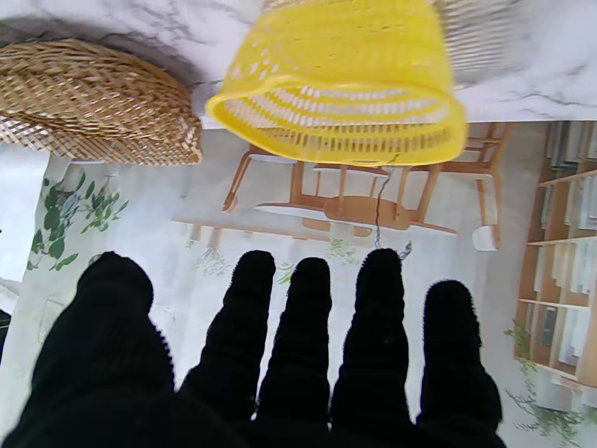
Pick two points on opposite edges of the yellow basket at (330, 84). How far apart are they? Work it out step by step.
True size ~ 12.5 cm
Opposite edges: (224, 83), (453, 83)
Size in pixels = 453 - 224 = 229 px
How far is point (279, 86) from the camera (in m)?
0.177
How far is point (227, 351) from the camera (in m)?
0.114
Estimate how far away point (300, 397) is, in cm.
10.2
